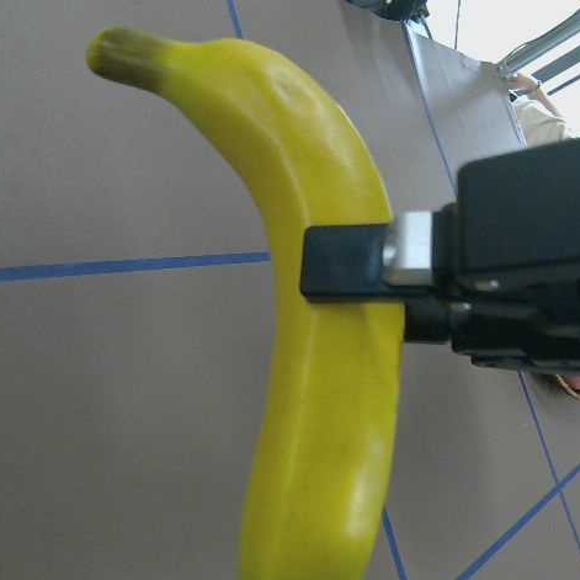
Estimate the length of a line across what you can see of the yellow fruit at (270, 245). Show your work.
Actual size ≈ 16.3 cm
Edges: (211, 41), (364, 569)
Size in the image = √((364 − 211)² + (569 − 41)²) = 550 px
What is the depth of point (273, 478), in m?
0.148
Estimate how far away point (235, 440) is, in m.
0.497
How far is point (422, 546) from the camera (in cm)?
61.9
